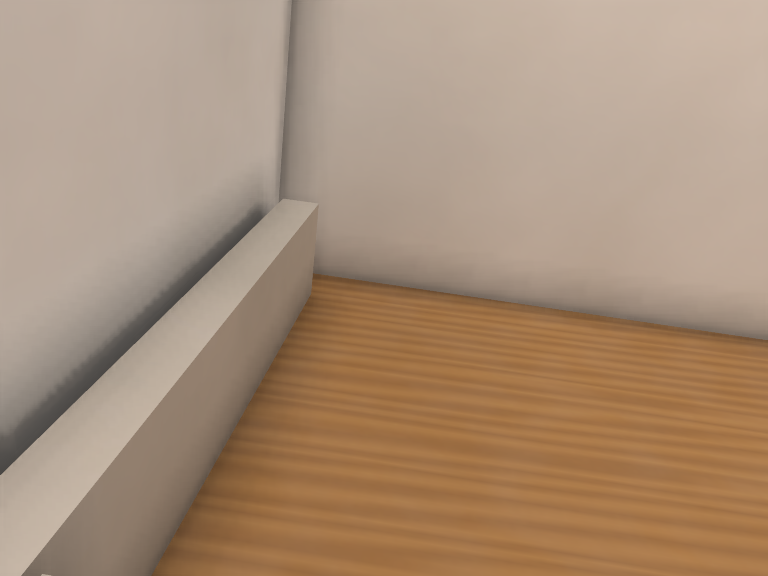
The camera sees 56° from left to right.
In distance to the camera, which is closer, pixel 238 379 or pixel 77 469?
pixel 77 469

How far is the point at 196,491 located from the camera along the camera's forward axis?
1.179 feet

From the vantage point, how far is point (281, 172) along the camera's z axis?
25.28 inches

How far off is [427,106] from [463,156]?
0.052 metres

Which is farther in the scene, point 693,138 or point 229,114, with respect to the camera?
point 693,138

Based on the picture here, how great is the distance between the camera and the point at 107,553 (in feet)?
0.844

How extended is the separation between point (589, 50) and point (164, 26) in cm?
36.1

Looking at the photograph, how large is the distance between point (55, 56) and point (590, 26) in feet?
1.441

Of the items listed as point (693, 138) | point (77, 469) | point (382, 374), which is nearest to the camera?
point (77, 469)

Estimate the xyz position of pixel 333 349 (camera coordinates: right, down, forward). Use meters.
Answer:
(-0.037, 0.045, 0.530)

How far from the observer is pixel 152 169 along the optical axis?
0.360 meters

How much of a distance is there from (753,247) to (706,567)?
35.3cm

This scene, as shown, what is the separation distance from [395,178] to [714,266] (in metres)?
0.287

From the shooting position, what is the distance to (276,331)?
499mm

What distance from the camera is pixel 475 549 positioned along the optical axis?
1.141ft

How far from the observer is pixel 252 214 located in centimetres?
56.7

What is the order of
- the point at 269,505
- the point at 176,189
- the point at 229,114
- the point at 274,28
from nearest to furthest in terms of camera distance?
the point at 269,505 < the point at 176,189 < the point at 229,114 < the point at 274,28

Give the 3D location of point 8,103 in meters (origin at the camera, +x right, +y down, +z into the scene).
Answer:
(-0.122, -0.060, 0.236)

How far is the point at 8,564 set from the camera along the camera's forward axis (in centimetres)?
20.2

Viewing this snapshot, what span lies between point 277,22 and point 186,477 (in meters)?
0.364

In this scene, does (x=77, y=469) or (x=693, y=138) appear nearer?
(x=77, y=469)

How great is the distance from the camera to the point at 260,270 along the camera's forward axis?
43.7cm

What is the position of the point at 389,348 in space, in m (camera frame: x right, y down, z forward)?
(0.004, 0.045, 0.542)
